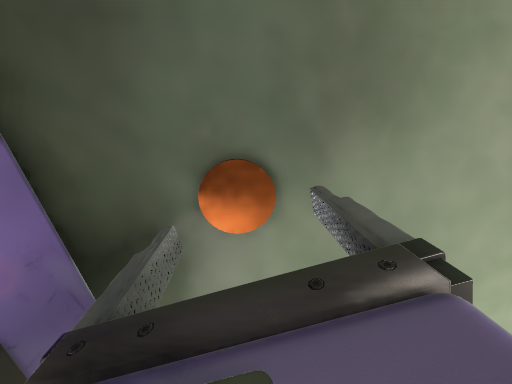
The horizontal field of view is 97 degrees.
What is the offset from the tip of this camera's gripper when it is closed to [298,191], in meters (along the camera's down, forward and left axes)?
(-0.023, 0.062, -0.055)

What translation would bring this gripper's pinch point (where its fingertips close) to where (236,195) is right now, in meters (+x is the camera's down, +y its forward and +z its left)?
(-0.019, 0.051, 0.011)

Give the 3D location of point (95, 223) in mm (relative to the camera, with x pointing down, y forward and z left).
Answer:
(34, 243, 171)

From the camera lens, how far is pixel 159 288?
0.444ft

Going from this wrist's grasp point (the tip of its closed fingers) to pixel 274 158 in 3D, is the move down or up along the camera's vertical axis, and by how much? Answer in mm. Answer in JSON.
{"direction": "up", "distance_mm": 57}

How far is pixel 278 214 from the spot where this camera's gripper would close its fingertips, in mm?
76

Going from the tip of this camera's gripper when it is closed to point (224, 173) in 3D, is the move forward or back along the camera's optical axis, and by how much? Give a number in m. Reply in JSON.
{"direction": "forward", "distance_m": 0.044}

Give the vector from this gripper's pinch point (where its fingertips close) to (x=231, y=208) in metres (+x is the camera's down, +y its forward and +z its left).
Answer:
(-0.005, 0.054, 0.017)

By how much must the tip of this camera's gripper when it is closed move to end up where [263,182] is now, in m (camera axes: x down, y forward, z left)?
(-0.032, 0.049, -0.016)

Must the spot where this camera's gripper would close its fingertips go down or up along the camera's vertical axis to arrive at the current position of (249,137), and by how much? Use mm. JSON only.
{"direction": "up", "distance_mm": 77}

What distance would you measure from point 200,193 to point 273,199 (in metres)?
0.07

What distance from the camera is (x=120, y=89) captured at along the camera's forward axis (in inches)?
8.23

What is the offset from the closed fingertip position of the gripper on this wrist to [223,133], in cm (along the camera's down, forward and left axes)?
(-8.0, 4.1, 2.3)

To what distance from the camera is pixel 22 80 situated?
0.20 m

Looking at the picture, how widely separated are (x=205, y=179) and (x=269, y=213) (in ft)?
0.25

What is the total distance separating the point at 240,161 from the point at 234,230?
75mm

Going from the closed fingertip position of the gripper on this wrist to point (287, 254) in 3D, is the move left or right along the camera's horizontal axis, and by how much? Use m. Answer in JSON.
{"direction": "right", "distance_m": 0.046}

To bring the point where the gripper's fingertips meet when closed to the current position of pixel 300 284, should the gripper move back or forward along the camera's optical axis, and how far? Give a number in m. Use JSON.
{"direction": "back", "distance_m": 0.118}

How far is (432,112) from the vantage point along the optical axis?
231 millimetres

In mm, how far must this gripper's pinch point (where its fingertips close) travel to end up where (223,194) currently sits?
59
